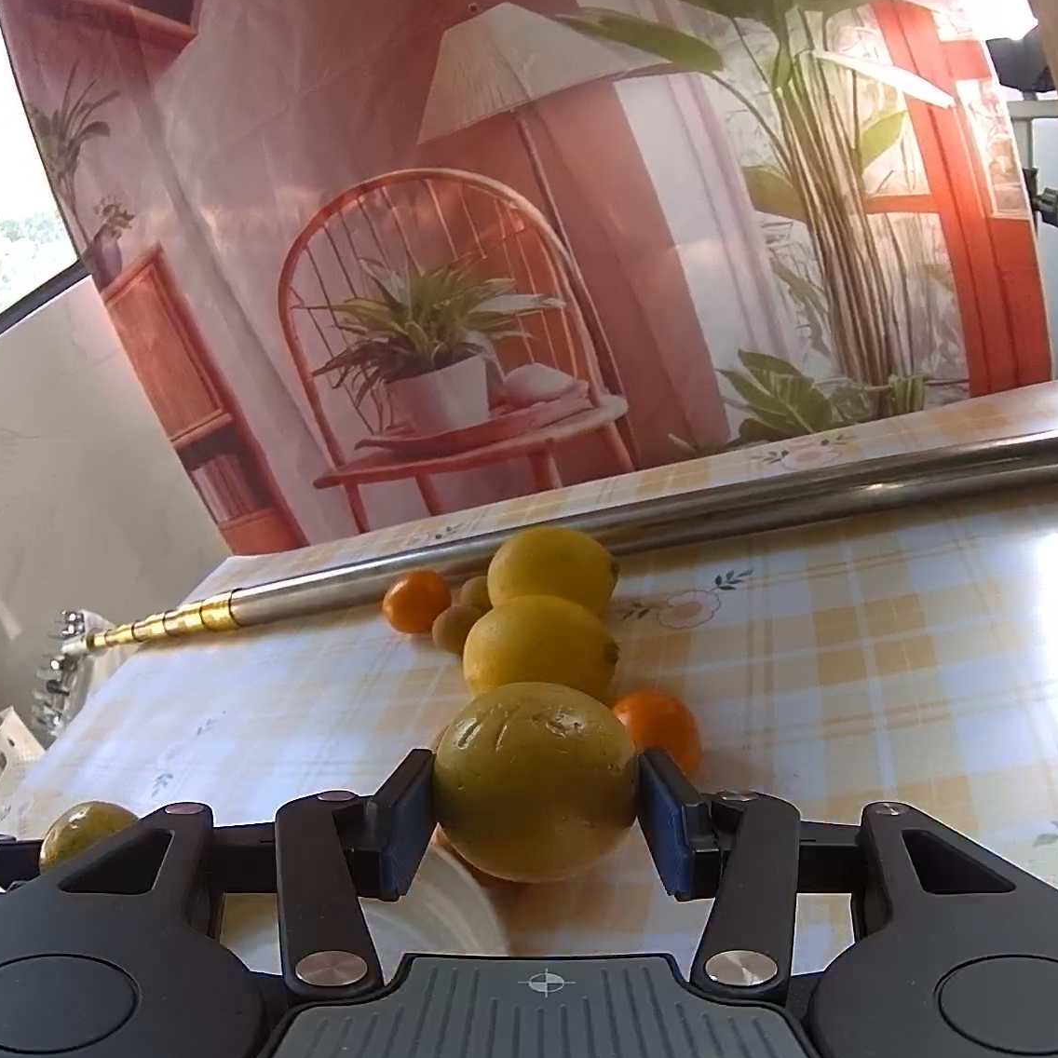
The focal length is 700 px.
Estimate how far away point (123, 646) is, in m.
0.594
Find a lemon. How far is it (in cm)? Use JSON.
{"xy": [535, 638], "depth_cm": 27.5}
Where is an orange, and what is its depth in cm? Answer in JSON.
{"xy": [655, 717], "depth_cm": 23.3}
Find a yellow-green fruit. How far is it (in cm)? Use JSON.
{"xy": [535, 767], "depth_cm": 12.6}
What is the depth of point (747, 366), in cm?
71.0
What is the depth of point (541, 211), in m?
0.668
